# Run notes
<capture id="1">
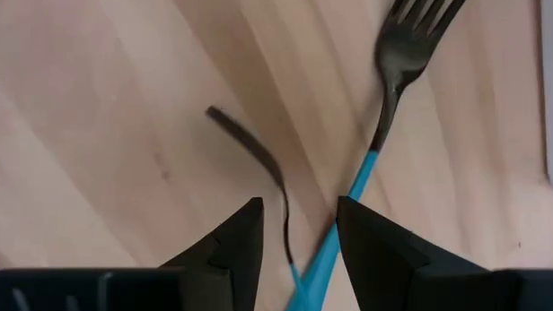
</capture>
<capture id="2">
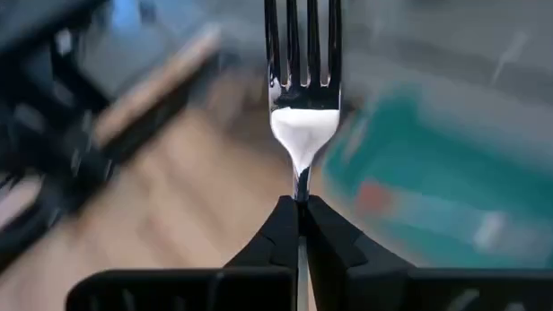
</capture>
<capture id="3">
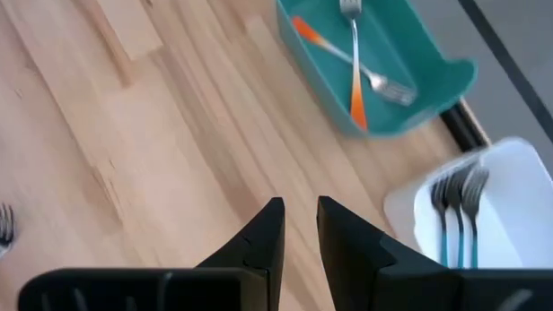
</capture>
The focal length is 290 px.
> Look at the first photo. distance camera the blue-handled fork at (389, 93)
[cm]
13
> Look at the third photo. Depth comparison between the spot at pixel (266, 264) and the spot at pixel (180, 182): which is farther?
spot at pixel (180, 182)
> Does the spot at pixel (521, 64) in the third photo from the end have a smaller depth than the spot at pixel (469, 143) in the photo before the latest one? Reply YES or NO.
YES
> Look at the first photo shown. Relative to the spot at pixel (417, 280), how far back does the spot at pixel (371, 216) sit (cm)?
3
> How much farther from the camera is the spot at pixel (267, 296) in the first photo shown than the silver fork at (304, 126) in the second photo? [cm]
5
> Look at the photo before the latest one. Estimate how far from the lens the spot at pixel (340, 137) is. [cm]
30
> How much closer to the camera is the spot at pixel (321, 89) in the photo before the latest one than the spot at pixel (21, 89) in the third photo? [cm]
22
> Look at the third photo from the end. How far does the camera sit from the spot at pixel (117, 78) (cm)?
11
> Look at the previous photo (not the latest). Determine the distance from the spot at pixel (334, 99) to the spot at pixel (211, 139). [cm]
39
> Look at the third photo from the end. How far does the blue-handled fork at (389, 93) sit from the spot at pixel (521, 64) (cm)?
7
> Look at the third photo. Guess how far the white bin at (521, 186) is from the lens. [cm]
30
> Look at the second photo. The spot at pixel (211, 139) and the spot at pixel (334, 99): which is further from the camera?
spot at pixel (211, 139)
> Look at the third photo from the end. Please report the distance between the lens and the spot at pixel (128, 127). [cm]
11
